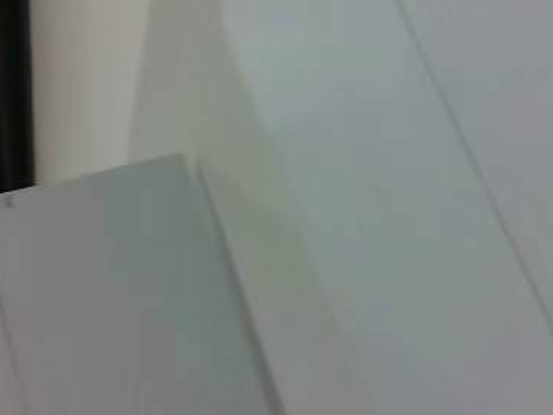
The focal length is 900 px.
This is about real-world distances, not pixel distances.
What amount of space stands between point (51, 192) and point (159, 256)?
0.219m

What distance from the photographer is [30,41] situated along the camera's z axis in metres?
2.979

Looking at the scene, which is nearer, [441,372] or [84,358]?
[441,372]

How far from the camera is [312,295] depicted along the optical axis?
1202 millimetres

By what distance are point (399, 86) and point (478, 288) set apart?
19.8 centimetres

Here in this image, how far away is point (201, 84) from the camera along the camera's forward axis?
1.444 metres

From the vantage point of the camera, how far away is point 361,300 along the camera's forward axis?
99.4 centimetres

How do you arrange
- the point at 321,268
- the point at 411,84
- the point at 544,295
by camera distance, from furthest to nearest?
the point at 321,268
the point at 411,84
the point at 544,295

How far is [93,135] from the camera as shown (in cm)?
233.9

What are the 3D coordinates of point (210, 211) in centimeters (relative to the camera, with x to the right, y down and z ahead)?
(-11.3, 0.8, 155.9)

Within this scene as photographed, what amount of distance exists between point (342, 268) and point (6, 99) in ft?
8.137

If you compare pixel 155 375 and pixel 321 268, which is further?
pixel 155 375

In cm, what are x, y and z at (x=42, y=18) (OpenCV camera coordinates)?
(-67.8, -54.9, 268.0)

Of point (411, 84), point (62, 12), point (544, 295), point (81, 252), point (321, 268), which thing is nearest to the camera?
point (544, 295)

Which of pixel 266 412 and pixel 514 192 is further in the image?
pixel 266 412

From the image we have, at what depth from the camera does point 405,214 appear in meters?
0.865

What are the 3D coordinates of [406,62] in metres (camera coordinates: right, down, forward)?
(0.116, -0.130, 0.807)

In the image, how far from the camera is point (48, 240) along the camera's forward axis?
1.536m

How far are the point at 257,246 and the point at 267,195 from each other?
116 mm

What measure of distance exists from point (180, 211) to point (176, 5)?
34.6 cm

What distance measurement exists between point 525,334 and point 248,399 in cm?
78.6

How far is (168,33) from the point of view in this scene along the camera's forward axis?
1.552 m

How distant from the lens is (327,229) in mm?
1037
